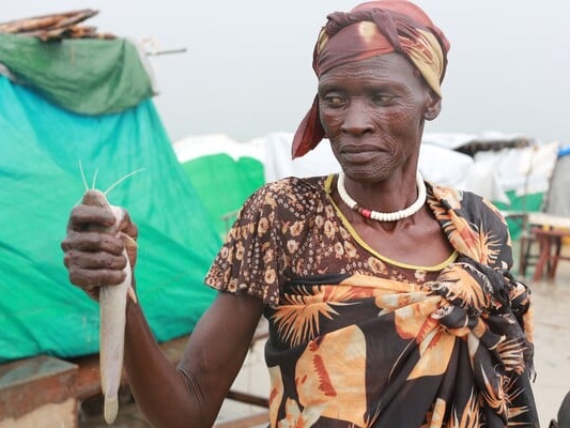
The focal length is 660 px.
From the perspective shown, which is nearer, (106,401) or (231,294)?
(106,401)

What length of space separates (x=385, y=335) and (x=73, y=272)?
27.4 inches

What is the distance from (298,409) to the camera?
4.80 ft

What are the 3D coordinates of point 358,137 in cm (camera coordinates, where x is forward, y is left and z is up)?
(149, -17, 17)

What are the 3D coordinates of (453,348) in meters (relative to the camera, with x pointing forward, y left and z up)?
(1.53, -0.39, -0.31)

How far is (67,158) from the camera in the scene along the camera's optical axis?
4.54 metres

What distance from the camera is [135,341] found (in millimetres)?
1263

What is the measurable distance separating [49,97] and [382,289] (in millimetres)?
3845

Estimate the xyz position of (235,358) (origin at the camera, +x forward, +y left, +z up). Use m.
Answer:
(1.53, 0.11, -0.34)

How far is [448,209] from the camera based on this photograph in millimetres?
1721

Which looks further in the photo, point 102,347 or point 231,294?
point 231,294

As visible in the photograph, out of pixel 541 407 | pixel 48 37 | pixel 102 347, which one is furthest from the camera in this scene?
pixel 541 407

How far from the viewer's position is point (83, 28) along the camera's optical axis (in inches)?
195

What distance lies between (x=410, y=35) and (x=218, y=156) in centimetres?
1086

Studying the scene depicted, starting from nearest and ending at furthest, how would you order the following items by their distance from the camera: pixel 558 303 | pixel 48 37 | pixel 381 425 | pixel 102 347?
pixel 102 347, pixel 381 425, pixel 48 37, pixel 558 303

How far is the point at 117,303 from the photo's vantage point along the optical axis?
1160 millimetres

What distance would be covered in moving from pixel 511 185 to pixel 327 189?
1700cm

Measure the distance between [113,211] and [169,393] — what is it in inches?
18.0

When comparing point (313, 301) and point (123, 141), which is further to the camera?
point (123, 141)

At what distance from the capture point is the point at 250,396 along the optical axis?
450cm

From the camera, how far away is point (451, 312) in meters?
1.47

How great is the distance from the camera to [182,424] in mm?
1444

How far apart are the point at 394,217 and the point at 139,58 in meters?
4.15
